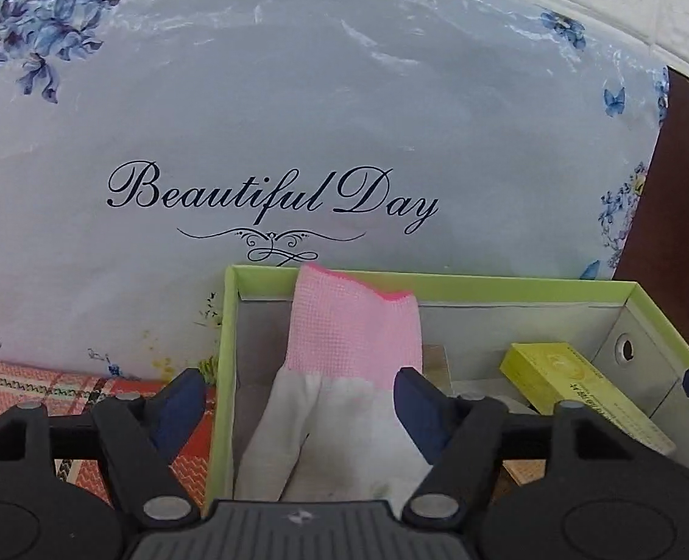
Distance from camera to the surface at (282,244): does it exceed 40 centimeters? no
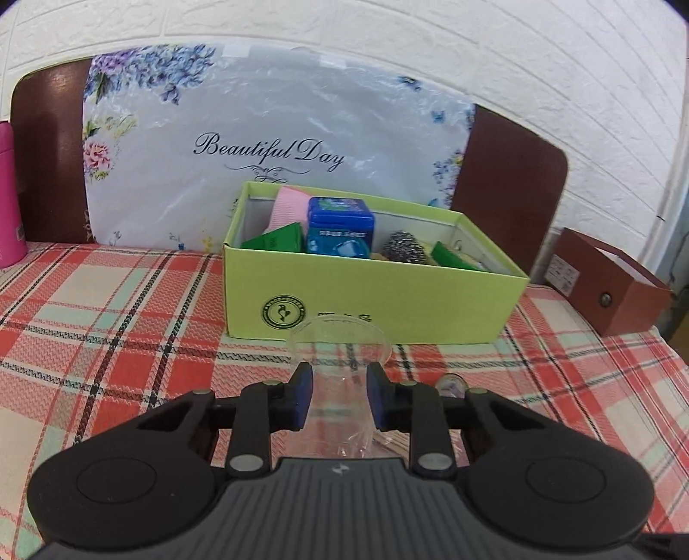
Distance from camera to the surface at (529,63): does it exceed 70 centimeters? no
